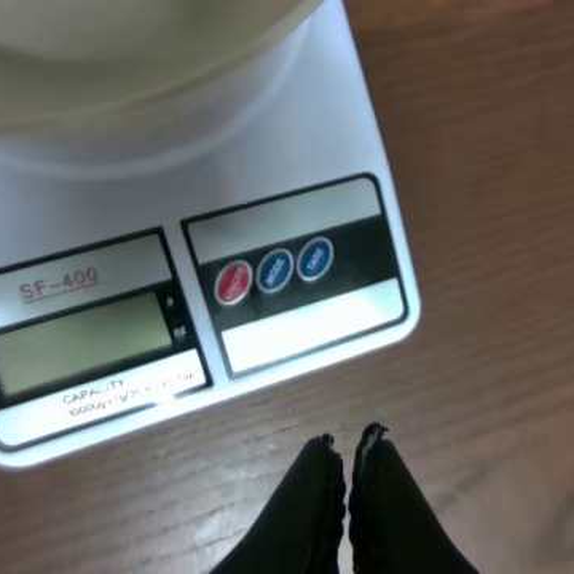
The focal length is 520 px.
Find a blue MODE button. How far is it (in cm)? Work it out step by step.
Position in the image: (314, 257)
Edges: (299, 275), (330, 243)
Size in pixels = sqrt((330 - 299)^2 + (275 - 243)^2) = 45 px
Real size: about 1.5 cm
Depth = focal length * real size / size in pixels = 520 * 1.5 / 45 = 17.3 cm
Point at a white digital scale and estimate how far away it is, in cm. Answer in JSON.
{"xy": [128, 297], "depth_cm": 16.4}
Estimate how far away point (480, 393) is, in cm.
21.5
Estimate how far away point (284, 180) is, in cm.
17.3
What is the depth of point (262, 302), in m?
0.176
